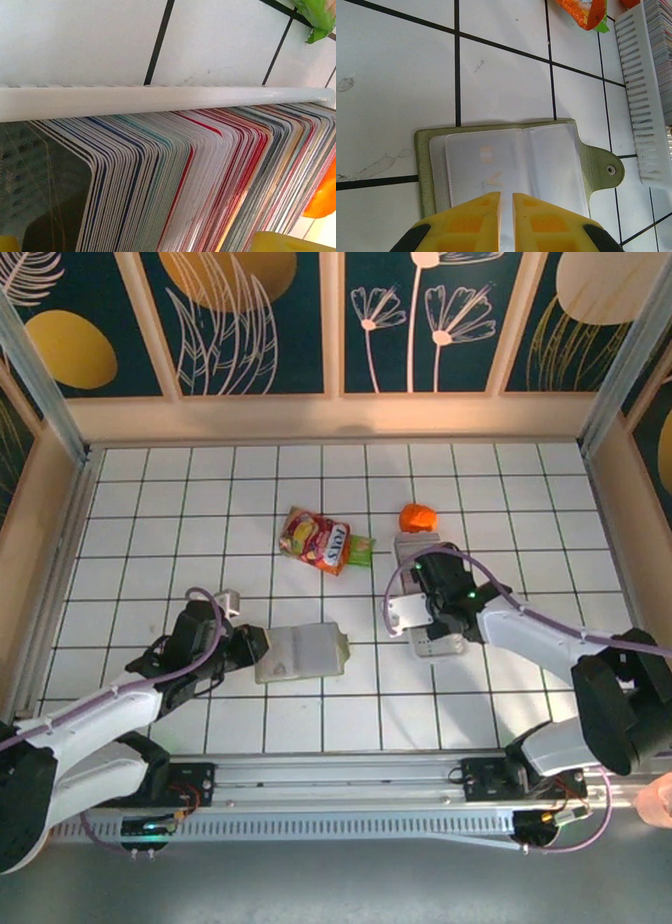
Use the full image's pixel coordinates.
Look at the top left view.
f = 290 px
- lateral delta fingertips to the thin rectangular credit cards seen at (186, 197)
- right 17 mm
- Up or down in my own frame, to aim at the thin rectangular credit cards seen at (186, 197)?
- up
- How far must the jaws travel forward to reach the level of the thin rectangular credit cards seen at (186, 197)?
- about 7 mm
